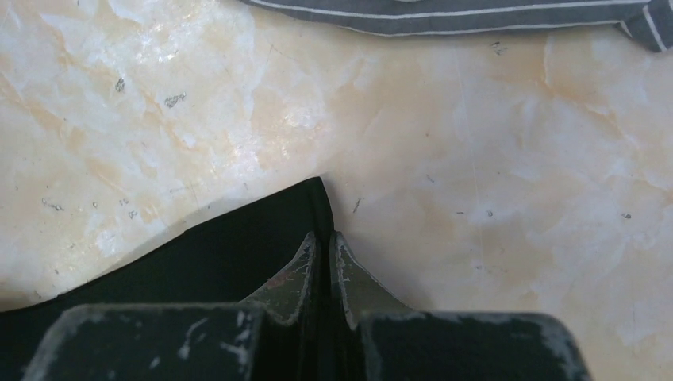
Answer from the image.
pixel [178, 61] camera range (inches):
5.7
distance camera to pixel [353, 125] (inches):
5.6
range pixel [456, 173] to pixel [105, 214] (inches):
6.4
